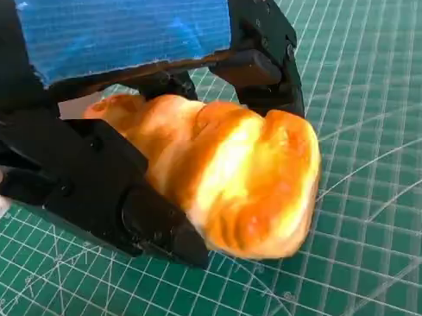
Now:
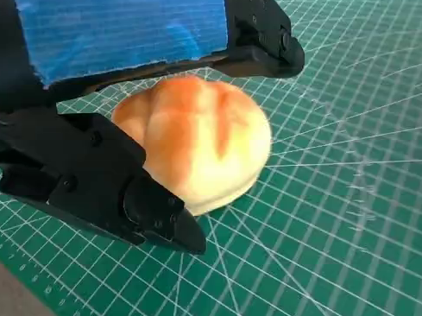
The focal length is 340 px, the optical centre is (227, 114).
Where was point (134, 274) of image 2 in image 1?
out of view
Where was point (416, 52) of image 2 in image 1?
[409, 155]
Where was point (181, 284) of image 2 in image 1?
out of view
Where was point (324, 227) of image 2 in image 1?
out of view
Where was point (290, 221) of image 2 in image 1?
out of view
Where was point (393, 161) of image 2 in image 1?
out of view
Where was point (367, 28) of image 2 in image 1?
[330, 119]
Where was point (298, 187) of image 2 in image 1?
out of view
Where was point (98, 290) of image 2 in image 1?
out of view
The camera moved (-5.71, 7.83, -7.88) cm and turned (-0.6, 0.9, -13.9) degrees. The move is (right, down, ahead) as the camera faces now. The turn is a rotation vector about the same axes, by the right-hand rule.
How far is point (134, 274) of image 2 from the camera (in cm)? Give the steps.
Same point in image 1: out of view, so can't triangulate
Depth ≈ 14.7 cm
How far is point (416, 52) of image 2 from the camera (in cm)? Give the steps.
Same point in image 1: (409, 155)
Lens distortion: small
Without the rotation = (409, 155) rotated by (0.6, -0.9, 13.9) degrees = (387, 193)
Parallax in y = 193 - 52 = 141 px
Pixels from centre = 193 - 114 = 79 px
Depth = (focal length × move down - pixels from centre × move ahead) / parallax = (340 × 7.83 - 79 × (-7.88)) / 141 = (2662.2 - (-622.52)) / 141 = 3284.72 / 141 = 23.3 cm
